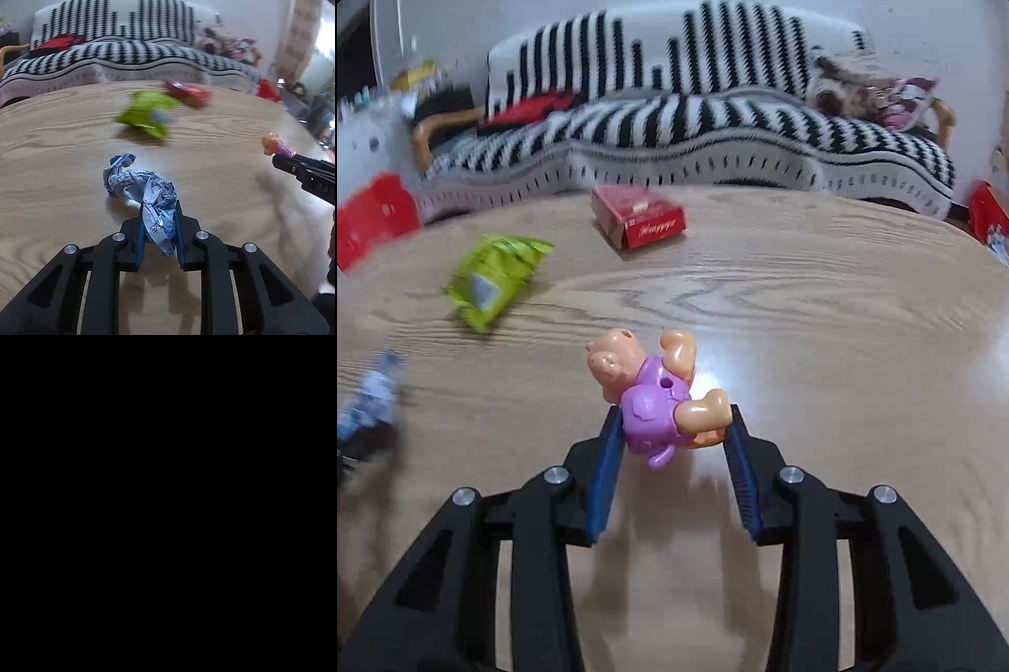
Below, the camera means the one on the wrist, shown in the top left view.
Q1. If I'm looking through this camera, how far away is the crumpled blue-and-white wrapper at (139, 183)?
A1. It's roughly 123 millimetres from the lens.

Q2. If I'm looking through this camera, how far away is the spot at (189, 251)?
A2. It's roughly 68 millimetres from the lens.

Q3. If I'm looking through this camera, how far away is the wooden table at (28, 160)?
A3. It's roughly 158 millimetres from the lens.

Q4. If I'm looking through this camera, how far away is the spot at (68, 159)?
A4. It's roughly 174 millimetres from the lens.

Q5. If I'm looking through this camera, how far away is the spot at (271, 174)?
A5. It's roughly 221 millimetres from the lens.

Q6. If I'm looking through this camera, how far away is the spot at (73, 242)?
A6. It's roughly 115 millimetres from the lens.

